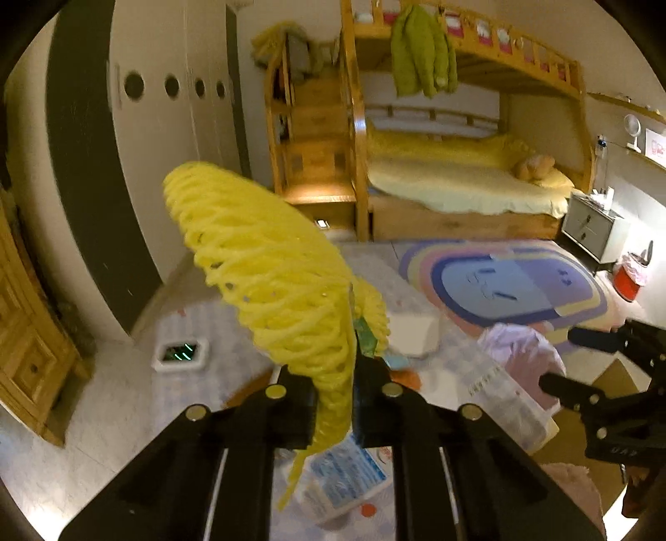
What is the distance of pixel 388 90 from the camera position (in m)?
2.024

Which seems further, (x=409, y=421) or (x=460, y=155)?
(x=460, y=155)

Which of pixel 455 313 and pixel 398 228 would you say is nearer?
pixel 455 313

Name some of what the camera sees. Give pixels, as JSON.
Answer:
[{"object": "yellow foam net", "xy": [275, 291]}]

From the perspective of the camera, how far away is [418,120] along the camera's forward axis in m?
2.193

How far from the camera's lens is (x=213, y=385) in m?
0.300

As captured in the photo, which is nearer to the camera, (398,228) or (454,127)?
(398,228)

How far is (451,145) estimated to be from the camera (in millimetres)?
2077

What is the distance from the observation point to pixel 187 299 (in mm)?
1145

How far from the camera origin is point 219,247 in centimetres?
7.3

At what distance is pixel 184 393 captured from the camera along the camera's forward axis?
11.26 inches

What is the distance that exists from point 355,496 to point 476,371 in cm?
22.7

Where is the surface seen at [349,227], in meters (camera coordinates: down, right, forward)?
(-0.339, 0.105, 1.560)

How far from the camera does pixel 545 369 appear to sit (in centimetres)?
44.4

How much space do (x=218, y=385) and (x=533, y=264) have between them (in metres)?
1.638

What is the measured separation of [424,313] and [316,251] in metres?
0.342

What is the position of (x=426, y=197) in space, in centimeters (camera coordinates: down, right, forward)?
(-45.6, 50.5, 126.2)

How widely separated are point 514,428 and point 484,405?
0.053 meters
